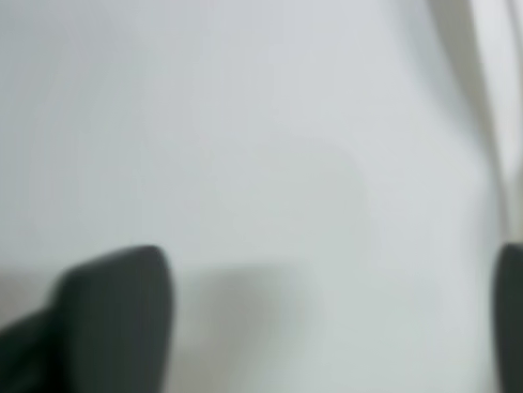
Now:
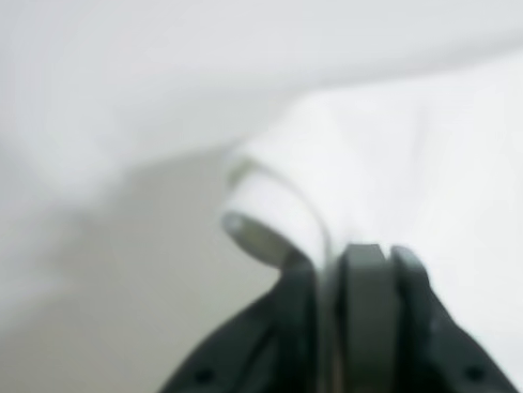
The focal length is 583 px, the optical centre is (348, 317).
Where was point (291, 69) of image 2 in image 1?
out of view
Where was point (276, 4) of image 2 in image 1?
out of view
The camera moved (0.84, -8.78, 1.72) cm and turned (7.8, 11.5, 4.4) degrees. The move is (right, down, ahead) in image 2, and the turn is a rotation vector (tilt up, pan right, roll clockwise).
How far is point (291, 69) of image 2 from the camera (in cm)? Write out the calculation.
Match in image 1: out of view, so can't triangulate
Estimated depth ~ 15.7 cm
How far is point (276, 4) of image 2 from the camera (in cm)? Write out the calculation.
Match in image 1: out of view, so can't triangulate
Estimated depth ~ 15.6 cm
